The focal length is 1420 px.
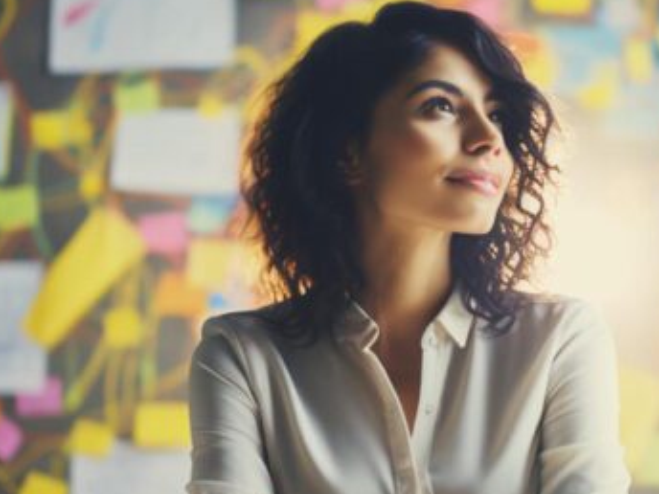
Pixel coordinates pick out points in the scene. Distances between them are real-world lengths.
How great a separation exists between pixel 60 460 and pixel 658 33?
148 cm

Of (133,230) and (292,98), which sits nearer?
(292,98)

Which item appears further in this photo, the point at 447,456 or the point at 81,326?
the point at 81,326

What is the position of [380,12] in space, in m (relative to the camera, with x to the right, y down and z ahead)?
(0.07, -0.32, 1.96)

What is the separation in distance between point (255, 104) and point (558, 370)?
1.32m

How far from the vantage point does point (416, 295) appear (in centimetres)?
186

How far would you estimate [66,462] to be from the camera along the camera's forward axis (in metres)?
2.88

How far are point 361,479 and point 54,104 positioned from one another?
5.06 ft

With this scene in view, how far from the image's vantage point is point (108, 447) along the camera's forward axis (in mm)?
2864

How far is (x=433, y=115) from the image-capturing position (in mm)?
1842

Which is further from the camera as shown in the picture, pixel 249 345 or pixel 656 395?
pixel 656 395

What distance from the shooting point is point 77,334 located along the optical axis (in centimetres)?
292

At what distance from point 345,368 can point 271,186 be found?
371 millimetres

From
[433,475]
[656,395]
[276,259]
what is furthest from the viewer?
[656,395]

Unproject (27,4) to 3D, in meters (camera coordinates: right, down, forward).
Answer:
(-0.62, -0.50, 3.04)

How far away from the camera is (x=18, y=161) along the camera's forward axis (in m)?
2.98

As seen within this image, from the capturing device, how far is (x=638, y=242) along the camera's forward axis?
9.23ft

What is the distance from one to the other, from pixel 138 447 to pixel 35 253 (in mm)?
452

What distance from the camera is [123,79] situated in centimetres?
297

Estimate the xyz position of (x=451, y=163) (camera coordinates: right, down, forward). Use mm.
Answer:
(155, -106, 1797)

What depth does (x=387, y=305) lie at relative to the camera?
187 cm

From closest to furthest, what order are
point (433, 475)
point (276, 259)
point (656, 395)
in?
point (433, 475) → point (276, 259) → point (656, 395)

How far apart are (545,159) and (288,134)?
0.36 metres
